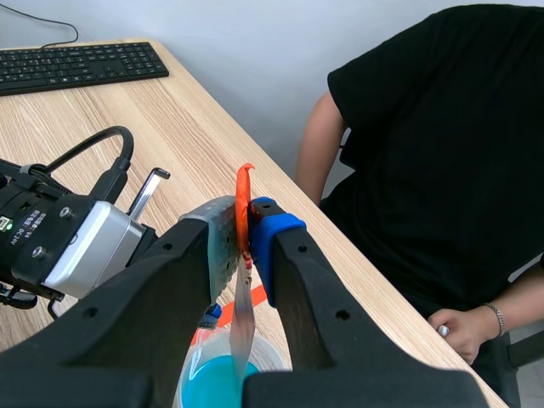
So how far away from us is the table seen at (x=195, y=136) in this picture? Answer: 58.9 centimetres.
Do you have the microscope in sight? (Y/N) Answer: N.
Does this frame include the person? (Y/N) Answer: Y.
